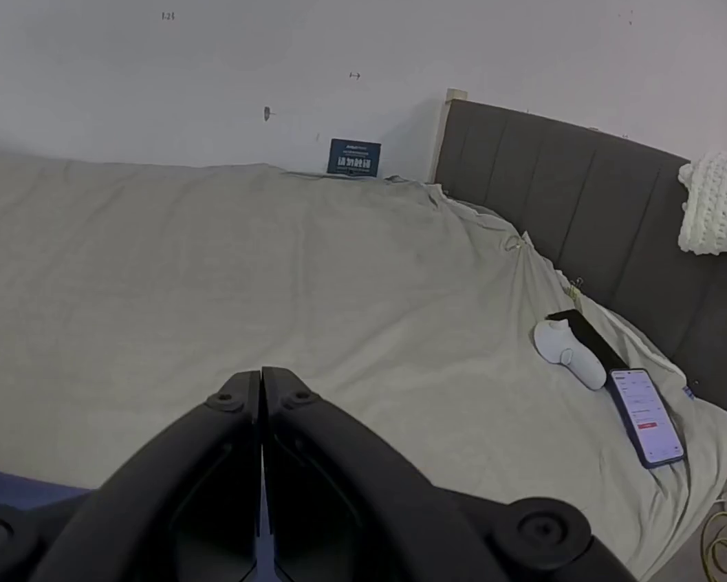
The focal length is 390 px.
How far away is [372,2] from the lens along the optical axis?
100.5 cm

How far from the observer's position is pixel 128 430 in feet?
1.003

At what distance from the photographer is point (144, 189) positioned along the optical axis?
2.591ft

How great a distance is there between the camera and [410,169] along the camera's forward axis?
52.70 inches

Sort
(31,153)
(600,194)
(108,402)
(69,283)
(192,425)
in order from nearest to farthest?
(192,425) < (108,402) < (69,283) < (600,194) < (31,153)

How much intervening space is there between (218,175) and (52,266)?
618mm

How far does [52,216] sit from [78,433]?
0.512 m

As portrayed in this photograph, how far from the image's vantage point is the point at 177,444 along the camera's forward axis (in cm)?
7.0

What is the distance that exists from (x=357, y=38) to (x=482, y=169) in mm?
569

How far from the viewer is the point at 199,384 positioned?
1.241ft

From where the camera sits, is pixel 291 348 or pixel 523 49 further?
pixel 523 49

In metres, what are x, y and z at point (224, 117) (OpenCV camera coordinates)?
(-0.416, -0.526, 1.057)

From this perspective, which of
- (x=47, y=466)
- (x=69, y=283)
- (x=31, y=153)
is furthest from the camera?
(x=31, y=153)

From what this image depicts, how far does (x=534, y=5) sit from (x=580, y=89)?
41.8 centimetres

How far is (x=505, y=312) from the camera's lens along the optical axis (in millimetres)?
611

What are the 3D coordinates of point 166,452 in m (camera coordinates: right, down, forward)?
(-0.036, 0.034, 0.067)

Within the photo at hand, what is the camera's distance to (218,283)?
537 mm

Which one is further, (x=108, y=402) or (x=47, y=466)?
(x=108, y=402)

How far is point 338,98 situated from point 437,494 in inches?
49.25

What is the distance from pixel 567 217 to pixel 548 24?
103.5 cm

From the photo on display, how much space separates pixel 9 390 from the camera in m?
0.274

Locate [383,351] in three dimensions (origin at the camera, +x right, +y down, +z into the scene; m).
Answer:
(0.026, 0.076, 0.492)

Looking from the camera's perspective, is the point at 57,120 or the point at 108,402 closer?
the point at 108,402
